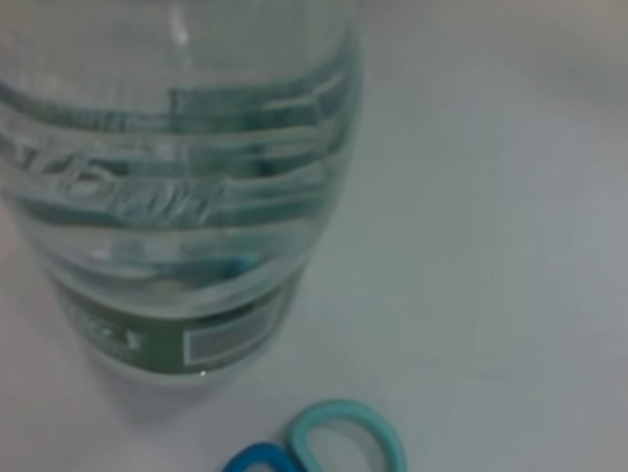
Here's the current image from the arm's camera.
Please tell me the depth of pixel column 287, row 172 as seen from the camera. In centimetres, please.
About 12cm

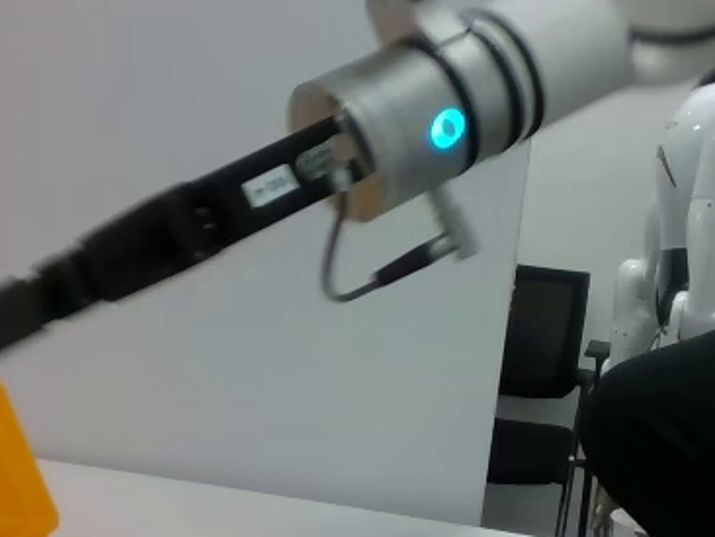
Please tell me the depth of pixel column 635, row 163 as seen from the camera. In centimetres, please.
About 273cm

